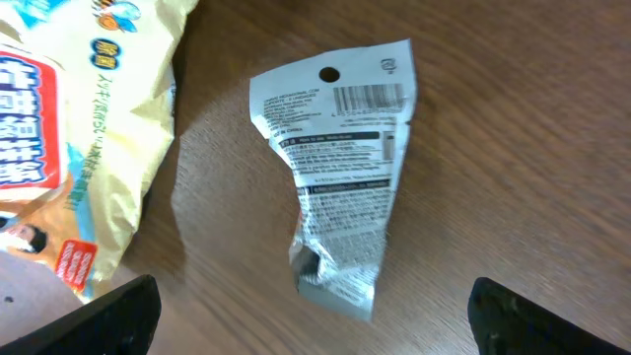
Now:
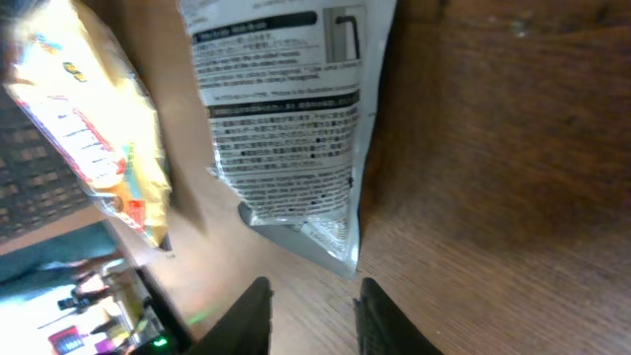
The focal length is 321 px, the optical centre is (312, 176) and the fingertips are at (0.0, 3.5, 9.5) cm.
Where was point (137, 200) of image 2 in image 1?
[83, 242]
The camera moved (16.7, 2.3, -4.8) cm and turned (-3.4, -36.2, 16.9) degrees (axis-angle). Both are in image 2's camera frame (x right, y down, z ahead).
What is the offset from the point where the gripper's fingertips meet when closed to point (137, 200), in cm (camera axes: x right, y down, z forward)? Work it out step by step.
In image 1: (83, 242)
Lens distortion: small
Without the rotation = (83, 242) rotated by (3.4, 36.2, -16.9) degrees = (335, 237)
Parallax in x = 335 − 137 = 198 px
Pixels from centre = 335 − 312 = 23 px
Depth = (focal length × move right − pixels from centre × move ahead) / parallax = (321 × 16.7 − 23 × (-4.8)) / 198 = (5360.7 − (-110.4)) / 198 = 5471.1 / 198 = 27.6 cm
Right of the camera ≈ -15.2 cm
Down from the camera ≈ 2.1 cm
From the fingertips = (right, down, depth) − fingertips = (-15.2, 2.1, 27.6) − (0.0, 3.5, 9.5) = (-15.2, -1.4, 18.1) cm
Between the fingers? no
